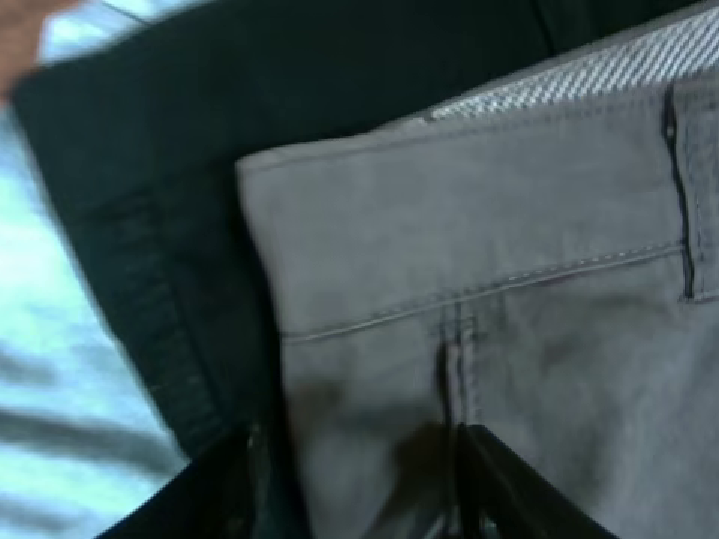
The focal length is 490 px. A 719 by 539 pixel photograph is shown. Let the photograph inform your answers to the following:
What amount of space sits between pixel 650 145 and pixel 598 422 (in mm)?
62

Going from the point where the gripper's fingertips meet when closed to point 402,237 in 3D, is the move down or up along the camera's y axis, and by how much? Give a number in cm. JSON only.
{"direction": "up", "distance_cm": 4.1}

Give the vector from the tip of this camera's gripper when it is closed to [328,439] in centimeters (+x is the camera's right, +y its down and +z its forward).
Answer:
(-0.7, 0.2, 0.8)

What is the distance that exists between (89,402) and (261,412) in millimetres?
50

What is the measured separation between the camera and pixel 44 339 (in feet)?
0.40

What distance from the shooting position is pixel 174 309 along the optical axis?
0.355 feet

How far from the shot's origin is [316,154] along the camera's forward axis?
9.9cm

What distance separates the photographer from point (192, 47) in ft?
0.34

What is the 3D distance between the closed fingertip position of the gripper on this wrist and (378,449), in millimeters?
11

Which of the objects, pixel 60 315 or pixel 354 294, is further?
pixel 60 315

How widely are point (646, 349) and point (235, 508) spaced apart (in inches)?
3.62

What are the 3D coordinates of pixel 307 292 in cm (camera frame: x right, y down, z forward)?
(-1.1, 0.5, 10.1)

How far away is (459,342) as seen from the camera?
0.341 feet

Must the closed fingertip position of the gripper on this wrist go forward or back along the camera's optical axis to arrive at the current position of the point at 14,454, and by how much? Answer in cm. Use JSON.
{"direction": "forward", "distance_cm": 2.6}

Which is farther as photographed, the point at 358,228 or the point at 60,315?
the point at 60,315

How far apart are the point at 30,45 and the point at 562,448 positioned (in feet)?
0.55

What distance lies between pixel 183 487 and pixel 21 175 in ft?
0.32

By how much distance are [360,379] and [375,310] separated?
1.5 cm

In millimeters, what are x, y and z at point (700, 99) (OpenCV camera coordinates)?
(75, -38, 106)

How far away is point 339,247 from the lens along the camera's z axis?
0.10 m

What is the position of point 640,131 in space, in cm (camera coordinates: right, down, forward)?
(6.2, -3.1, 10.6)

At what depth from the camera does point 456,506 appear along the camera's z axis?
0.337ft

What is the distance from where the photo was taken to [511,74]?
10.5cm

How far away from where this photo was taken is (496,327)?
0.347 ft
